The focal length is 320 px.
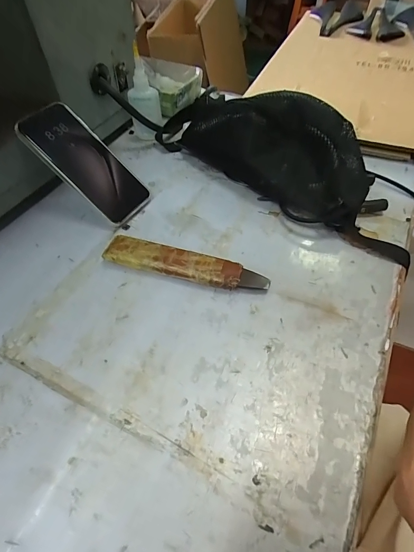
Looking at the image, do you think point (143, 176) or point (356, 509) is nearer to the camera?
point (356, 509)

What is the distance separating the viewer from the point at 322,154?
394mm

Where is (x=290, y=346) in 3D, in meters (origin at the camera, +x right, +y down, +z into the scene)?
(0.081, 0.068, 0.310)

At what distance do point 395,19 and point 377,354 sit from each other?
901 millimetres

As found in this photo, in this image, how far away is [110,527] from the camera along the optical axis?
229mm

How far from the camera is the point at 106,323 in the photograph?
33.1 cm

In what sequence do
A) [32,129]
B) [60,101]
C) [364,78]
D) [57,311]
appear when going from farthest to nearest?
[364,78] → [60,101] → [32,129] → [57,311]

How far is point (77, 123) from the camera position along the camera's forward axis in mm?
421

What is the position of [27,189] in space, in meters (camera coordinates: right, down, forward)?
(-0.227, -0.110, 0.407)

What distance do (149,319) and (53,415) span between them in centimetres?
11.9

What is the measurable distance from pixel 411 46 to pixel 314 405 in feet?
2.63

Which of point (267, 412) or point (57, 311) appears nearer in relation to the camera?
point (267, 412)

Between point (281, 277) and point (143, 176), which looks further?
point (143, 176)

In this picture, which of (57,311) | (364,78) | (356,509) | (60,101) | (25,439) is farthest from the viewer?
(364,78)

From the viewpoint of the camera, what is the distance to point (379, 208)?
0.41 meters

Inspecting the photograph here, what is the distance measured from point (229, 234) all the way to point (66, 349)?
0.23 m

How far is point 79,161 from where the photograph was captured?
40.6 centimetres

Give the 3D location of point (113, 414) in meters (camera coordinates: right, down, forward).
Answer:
(-0.080, 0.119, 0.276)

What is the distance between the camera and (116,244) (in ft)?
1.24

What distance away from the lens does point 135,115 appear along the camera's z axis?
491 mm

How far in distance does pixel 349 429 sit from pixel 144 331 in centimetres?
20.2

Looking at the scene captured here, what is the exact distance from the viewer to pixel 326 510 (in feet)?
0.76

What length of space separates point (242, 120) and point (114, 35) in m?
0.23
